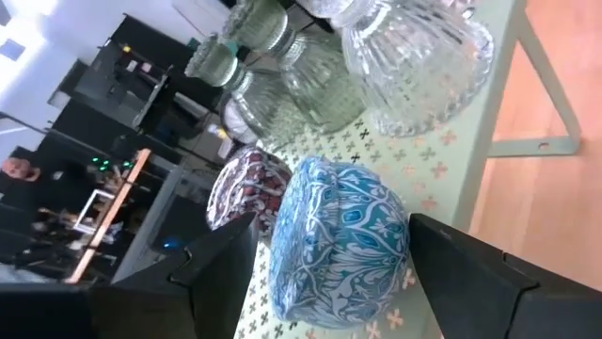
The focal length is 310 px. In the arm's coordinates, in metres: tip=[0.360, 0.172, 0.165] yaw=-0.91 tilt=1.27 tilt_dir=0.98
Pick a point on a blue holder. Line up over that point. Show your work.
Blue holder: at (339, 243)
Spot straight below the gripper: (331, 226)
Error right in the image ≈ 0.010 m
Error up in the image ≈ -0.017 m
Image right, in the arm's axes = (cos(yaw), sin(yaw)) = (cos(-0.91), sin(-0.91)) = (0.614, -0.790)
Image up, in the arm's axes = (-sin(yaw), cos(yaw)) = (0.790, 0.614)
Move = error right × image right + error up × image up = 0.010 × (0.614, -0.790) + (-0.017) × (0.790, 0.614) = (-0.007, -0.018) m
Goal = tip + move = (0.360, 0.172) + (-0.007, -0.018) = (0.353, 0.154) m
Distance to move = √((-0.007)² + (-0.018)²) = 0.019 m
Lined up already (within 0.02 m)? 0.019 < 0.02, so yes
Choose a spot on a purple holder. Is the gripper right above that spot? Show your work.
Purple holder: at (243, 185)
Spot straight below the gripper: (331, 226)
Error right in the image ≈ -0.068 m
Error up in the image ≈ 0.064 m
Image right, in the arm's axes = (cos(yaw), sin(yaw)) = (cos(-0.91), sin(-0.91)) = (0.614, -0.790)
Image up, in the arm's axes = (-sin(yaw), cos(yaw)) = (0.790, 0.614)
Move = error right × image right + error up × image up = -0.068 × (0.614, -0.790) + 0.064 × (0.790, 0.614) = (0.009, 0.093) m
Goal = tip + move = (0.360, 0.172) + (0.009, 0.093) = (0.369, 0.265) m
Distance to move = √(0.009² + 0.093²) = 0.093 m
Lined up (within 0.02 m)? 0.093 ≥ 0.02, so no
